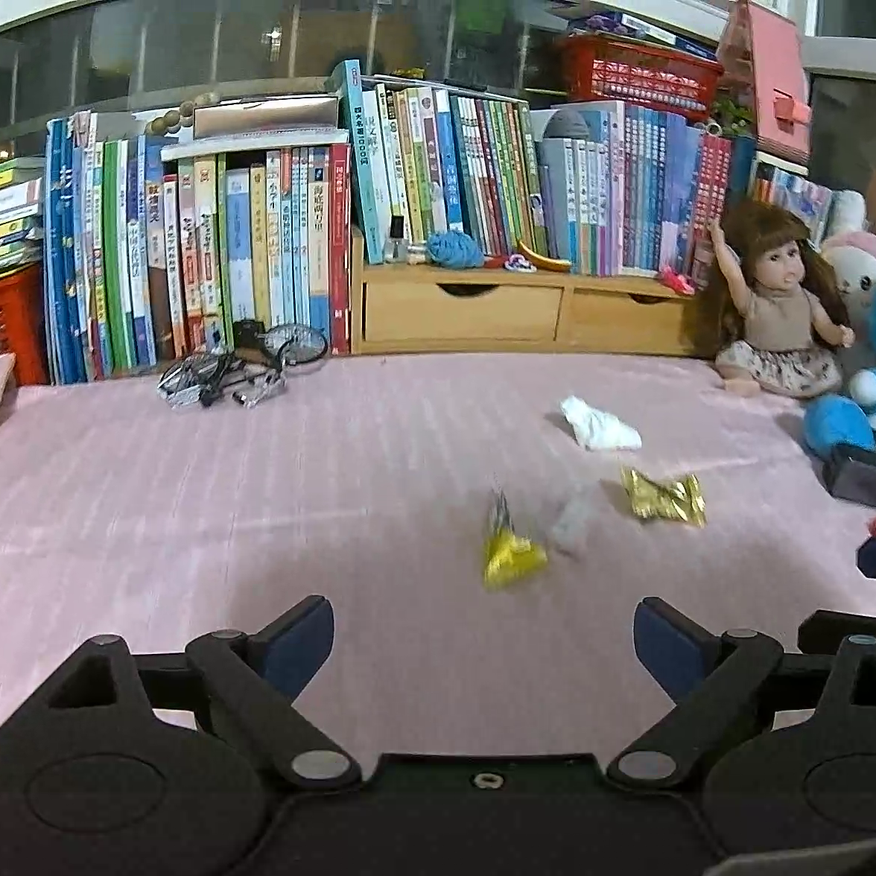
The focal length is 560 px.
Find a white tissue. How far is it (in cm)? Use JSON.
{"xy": [596, 428], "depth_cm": 44.6}
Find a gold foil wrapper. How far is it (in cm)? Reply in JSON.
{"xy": [513, 556], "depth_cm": 31.4}
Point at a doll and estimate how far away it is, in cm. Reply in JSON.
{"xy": [770, 293], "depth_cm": 59.8}
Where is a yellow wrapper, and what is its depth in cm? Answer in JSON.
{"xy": [675, 499], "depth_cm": 37.1}
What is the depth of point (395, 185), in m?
0.57
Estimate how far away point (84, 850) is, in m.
0.04
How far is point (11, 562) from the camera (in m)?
0.26
